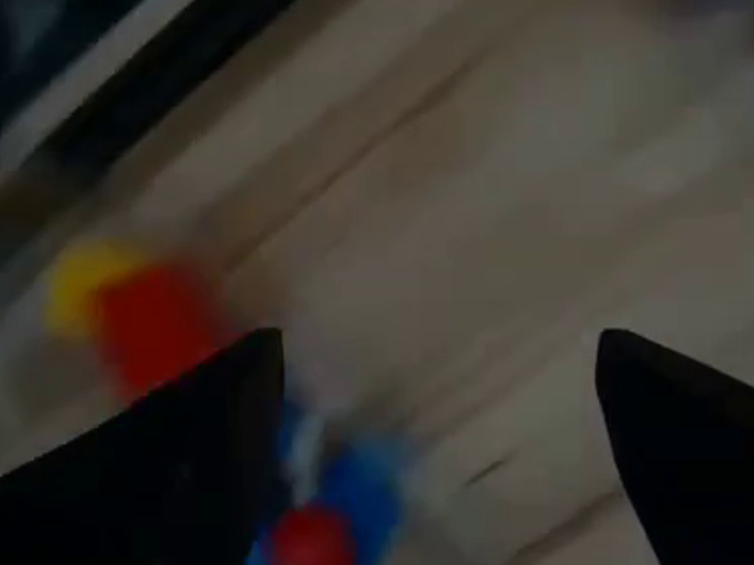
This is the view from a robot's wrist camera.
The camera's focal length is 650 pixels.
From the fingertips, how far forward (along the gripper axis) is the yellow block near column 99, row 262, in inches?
5.3in

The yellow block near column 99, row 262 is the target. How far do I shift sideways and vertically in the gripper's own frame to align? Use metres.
0.123m to the left, 0.034m down

